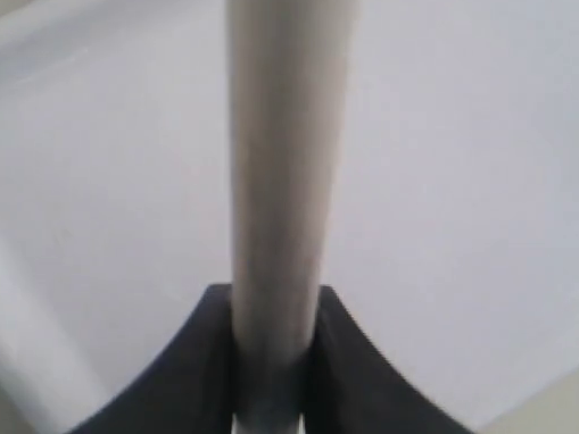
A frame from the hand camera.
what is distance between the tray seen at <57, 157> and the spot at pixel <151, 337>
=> 6.3 cm
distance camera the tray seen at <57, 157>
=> 15.3 cm
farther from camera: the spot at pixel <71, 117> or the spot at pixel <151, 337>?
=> the spot at pixel <151, 337>
